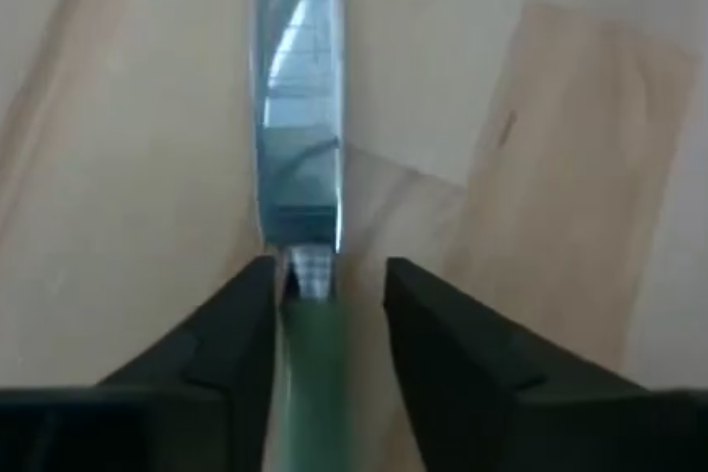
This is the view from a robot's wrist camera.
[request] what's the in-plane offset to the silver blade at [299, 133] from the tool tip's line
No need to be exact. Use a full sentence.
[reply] In its own frame, the gripper should go toward the silver blade at [299, 133] by 0.01 meters to the left and 0.03 meters up.
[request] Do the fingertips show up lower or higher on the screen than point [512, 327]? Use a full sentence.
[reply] In the picture, the fingertips appear higher than point [512, 327].
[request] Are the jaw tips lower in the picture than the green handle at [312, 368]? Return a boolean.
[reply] False.
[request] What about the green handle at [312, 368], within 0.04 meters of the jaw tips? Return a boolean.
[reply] true
